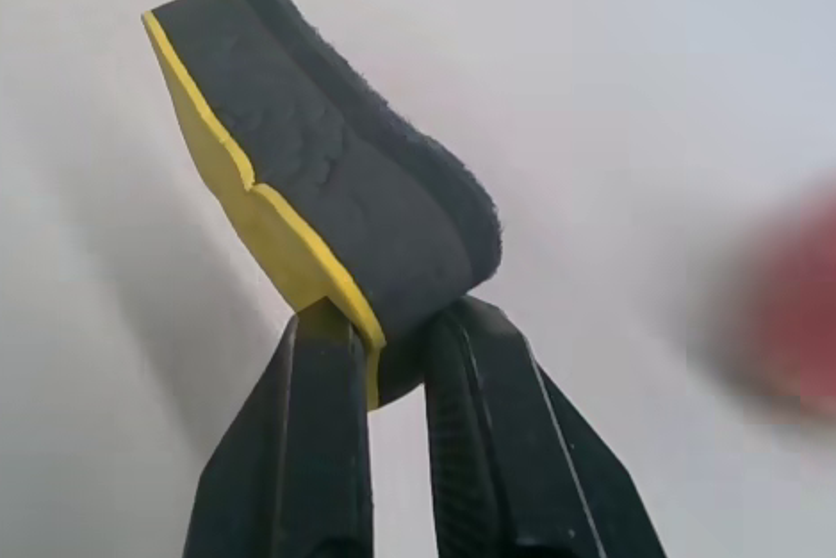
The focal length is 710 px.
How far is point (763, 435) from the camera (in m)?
0.170
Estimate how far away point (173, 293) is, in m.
0.193
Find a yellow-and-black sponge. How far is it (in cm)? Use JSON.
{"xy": [309, 166], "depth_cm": 10.0}
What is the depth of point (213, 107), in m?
0.109
